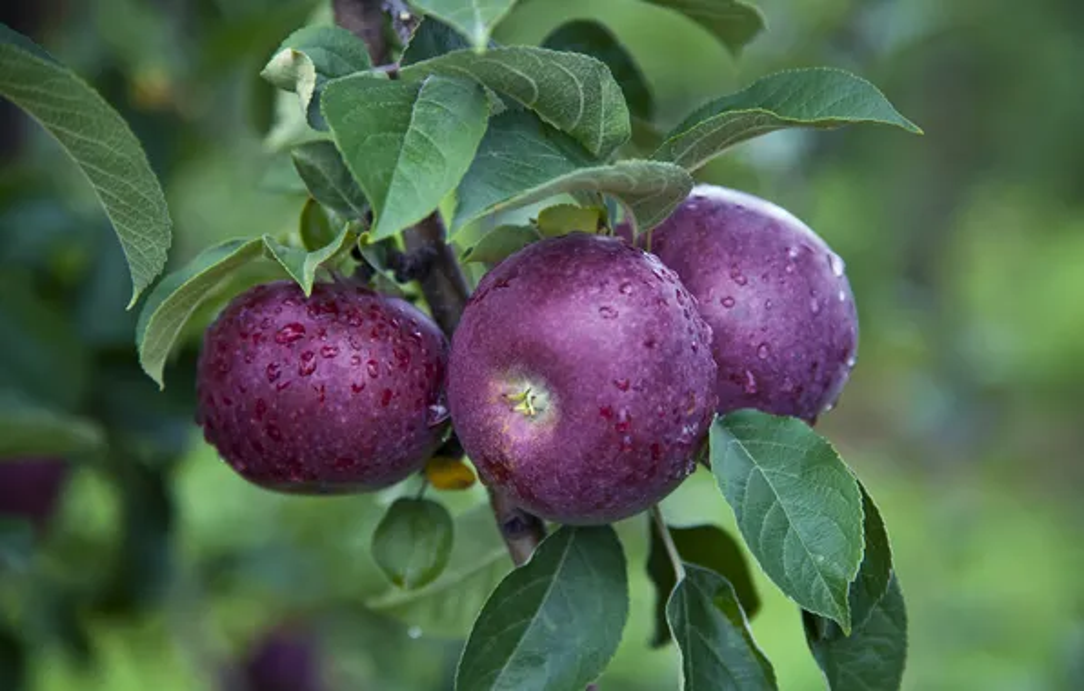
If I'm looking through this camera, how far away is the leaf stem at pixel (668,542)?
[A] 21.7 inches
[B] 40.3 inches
A
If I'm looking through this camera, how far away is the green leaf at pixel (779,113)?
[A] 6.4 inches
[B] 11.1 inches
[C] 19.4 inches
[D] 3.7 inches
C
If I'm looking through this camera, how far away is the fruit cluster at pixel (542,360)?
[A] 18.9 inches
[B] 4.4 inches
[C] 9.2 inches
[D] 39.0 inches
A
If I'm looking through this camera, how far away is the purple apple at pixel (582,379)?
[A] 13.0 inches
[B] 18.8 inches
B
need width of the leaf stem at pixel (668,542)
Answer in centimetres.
0.2 centimetres
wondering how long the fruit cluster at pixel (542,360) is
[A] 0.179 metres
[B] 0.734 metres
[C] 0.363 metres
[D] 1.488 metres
A
